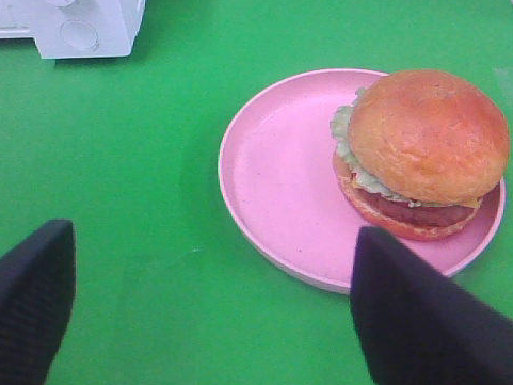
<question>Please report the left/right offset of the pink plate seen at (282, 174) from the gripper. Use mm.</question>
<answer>Right 58 mm</answer>
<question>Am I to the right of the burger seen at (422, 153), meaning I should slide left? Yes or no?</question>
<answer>No</answer>
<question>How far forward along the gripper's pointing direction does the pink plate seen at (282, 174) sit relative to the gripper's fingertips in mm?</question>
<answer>287 mm</answer>
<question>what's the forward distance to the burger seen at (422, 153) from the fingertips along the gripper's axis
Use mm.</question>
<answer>202 mm</answer>
